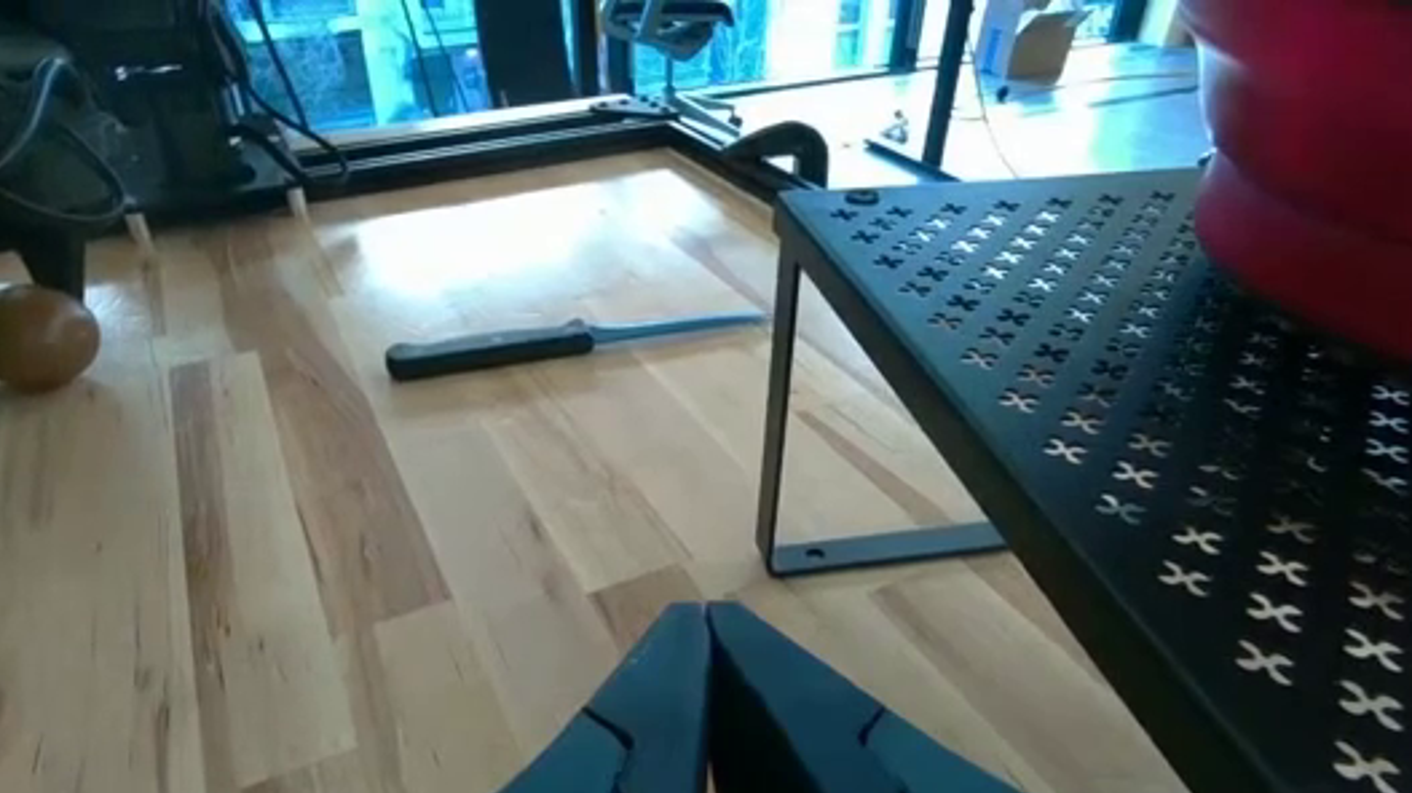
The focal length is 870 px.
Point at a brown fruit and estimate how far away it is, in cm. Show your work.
Pixel: (22, 333)
Opposite edges: (0, 379), (44, 286)
Apparent size = √((44 − 0)² + (379 − 286)²) = 103 px
Actual size ≈ 5.0 cm
Distance from the camera = focal length × actual size ÷ apparent size = 870 × 5.0 ÷ 103 = 42.2 cm
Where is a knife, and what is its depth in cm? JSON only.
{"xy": [416, 360], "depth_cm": 43.7}
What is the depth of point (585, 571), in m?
0.327
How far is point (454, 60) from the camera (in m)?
3.256
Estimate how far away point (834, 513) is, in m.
0.353
